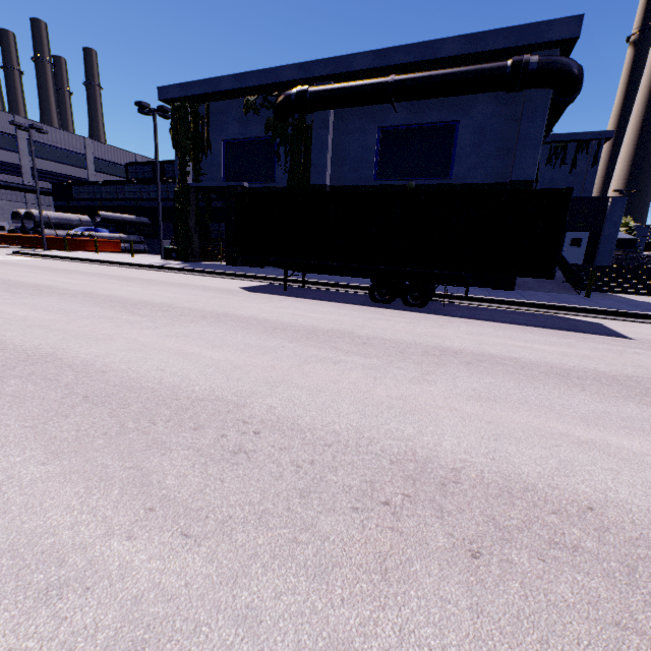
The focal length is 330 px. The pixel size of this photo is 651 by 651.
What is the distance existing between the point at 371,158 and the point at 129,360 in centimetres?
1667

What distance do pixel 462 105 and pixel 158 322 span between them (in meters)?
16.7

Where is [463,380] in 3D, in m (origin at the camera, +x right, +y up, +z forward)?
(1.90, -0.77, 4.49)

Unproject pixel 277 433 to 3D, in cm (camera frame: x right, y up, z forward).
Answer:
(-44, -98, 295)

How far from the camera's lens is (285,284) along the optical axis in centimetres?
1266

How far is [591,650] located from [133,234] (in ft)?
145

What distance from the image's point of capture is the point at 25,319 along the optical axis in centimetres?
627

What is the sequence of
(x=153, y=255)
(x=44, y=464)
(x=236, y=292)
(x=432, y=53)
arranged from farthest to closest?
(x=153, y=255) > (x=432, y=53) > (x=236, y=292) > (x=44, y=464)

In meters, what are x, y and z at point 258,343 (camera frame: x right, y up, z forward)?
(-1.16, -0.31, 5.66)

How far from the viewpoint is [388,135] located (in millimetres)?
16891

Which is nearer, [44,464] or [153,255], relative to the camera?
[44,464]

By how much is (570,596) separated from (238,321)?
21.3 ft

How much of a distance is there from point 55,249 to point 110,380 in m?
34.4

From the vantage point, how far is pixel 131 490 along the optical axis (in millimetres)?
2182

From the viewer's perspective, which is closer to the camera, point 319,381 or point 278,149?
point 319,381

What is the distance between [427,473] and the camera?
2.54m

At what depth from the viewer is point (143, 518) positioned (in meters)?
1.97

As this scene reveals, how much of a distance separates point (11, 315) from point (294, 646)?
8144mm

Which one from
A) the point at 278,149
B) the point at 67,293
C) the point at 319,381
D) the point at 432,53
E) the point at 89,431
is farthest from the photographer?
the point at 278,149

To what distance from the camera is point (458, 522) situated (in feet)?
6.84

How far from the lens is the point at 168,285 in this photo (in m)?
12.3

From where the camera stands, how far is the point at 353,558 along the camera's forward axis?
70.6 inches

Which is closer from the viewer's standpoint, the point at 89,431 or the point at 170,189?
the point at 89,431
